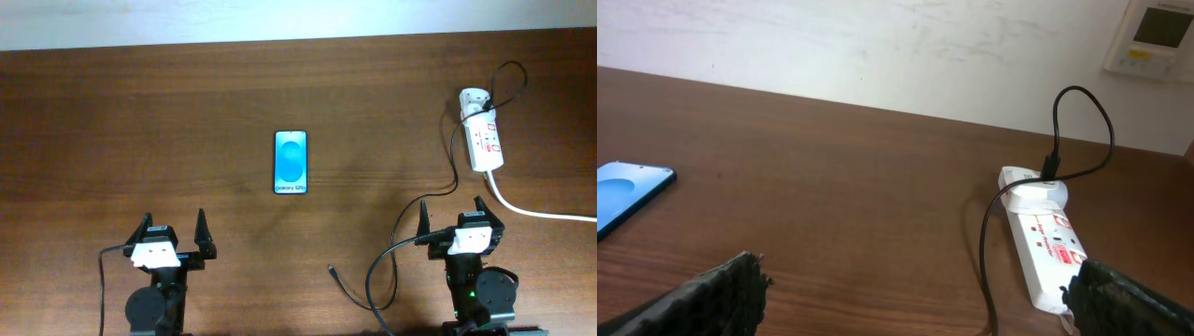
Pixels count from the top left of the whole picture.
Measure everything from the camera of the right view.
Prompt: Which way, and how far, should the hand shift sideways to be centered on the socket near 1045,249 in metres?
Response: In the left-right direction, the socket near 1045,249 is displaced from the claw by 0.121 m right.

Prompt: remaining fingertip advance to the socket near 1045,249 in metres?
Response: The along-axis distance from the fingertips to the socket near 1045,249 works out to 0.182 m.

